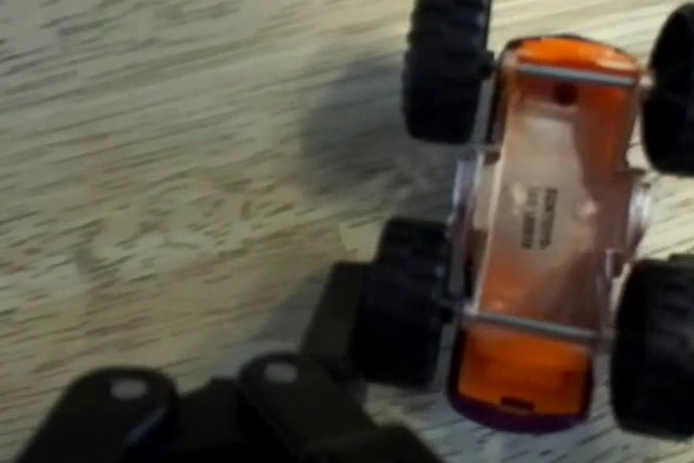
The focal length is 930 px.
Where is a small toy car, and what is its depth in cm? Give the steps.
Pixel: (496, 285)
Edges: (524, 430), (587, 40)
Size in the image = √((587 - 524)² + (430 - 40)²) = 395 px
Physical size ≈ 6.4 cm
Distance from the camera = focal length × physical size / size in the image = 930 × 6.4 / 395 = 15.1 cm
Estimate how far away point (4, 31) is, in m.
0.176
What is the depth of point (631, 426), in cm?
14.4
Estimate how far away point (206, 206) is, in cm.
17.8
